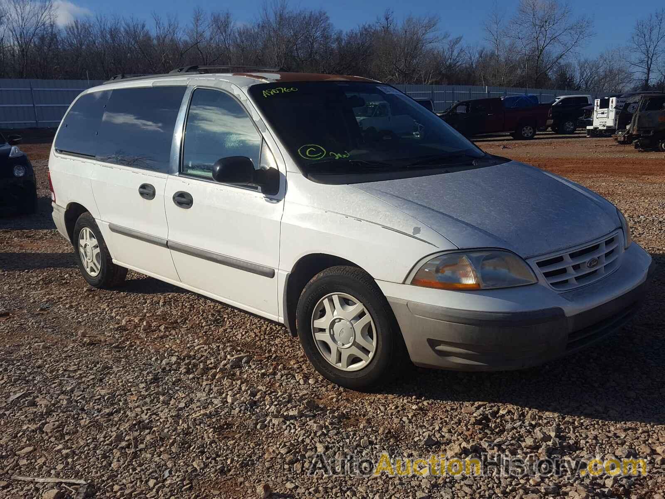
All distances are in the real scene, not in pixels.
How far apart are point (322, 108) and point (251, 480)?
2410mm

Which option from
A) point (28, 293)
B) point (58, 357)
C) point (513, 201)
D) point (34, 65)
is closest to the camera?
point (513, 201)

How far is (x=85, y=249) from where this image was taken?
5.70 m

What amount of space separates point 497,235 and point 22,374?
3.08 meters

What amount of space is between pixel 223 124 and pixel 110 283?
2260 millimetres

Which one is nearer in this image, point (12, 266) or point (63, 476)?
point (63, 476)

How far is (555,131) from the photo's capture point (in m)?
28.1

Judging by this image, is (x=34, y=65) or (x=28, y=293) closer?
(x=28, y=293)

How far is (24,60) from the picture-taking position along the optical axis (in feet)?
142

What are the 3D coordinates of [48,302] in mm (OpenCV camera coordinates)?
(-2492, 469, 5492)

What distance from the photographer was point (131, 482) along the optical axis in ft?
9.29

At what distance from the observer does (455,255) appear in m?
3.04

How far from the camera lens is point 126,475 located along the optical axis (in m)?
2.88

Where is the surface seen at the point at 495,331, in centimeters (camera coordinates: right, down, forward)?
(78, 39, 297)

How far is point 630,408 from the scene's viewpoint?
10.6 feet

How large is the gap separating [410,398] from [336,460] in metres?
0.69

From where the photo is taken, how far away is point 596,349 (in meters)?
3.93

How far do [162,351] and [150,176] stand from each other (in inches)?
50.4

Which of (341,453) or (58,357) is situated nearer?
(341,453)

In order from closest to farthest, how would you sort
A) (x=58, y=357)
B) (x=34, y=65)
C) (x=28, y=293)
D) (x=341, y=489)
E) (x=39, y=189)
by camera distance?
(x=341, y=489), (x=58, y=357), (x=28, y=293), (x=39, y=189), (x=34, y=65)

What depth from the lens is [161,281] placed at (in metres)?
6.07

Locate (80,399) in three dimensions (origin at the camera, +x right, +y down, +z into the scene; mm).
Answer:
(-1458, 868, 3623)

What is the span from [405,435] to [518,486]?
62 centimetres
